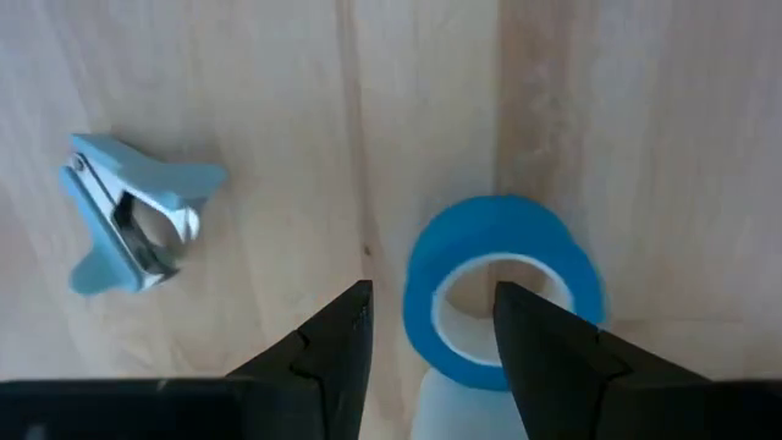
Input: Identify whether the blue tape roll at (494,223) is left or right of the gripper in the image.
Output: right
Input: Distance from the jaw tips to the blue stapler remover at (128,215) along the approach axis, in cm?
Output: 3.3 cm
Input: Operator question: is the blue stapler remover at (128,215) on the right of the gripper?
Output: no
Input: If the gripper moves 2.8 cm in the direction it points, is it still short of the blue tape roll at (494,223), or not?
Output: no
